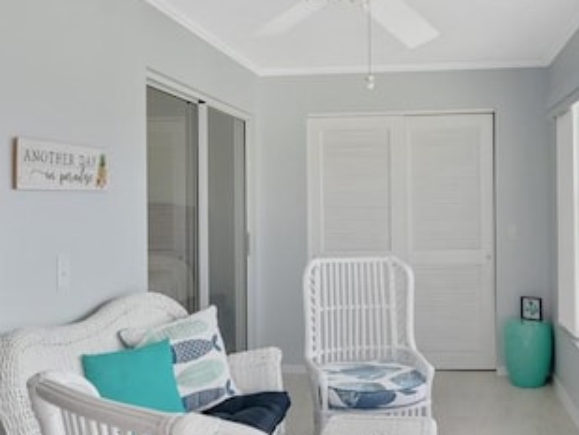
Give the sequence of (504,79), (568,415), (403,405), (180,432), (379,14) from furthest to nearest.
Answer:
(504,79) > (568,415) > (403,405) > (379,14) > (180,432)

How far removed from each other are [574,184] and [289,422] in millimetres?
2388

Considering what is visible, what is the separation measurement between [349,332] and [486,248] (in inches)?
63.9

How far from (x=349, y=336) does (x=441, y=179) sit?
173 cm

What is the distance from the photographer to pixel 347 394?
274 centimetres

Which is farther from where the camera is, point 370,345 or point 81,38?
point 370,345

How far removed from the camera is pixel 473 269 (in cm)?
438

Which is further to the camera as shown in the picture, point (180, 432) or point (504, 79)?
point (504, 79)

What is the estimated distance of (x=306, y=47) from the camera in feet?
13.0

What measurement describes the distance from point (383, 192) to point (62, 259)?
276 cm

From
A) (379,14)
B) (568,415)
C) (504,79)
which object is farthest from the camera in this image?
(504,79)

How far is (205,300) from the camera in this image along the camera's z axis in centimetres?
373

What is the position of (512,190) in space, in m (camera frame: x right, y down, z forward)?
(1.80, -0.22, 4.24)

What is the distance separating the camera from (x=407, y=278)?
3223mm

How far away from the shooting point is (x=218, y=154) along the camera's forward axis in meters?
4.10

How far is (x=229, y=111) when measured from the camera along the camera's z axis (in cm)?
419

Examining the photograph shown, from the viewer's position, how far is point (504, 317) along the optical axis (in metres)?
4.28

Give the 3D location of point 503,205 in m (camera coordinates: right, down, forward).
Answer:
(1.73, -0.10, 4.27)

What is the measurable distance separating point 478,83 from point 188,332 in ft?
9.94

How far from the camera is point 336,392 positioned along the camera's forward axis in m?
2.76

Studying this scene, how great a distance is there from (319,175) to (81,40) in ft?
8.13

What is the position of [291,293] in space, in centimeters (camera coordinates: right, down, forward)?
(4, 63, 471)

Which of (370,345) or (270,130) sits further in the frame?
(270,130)
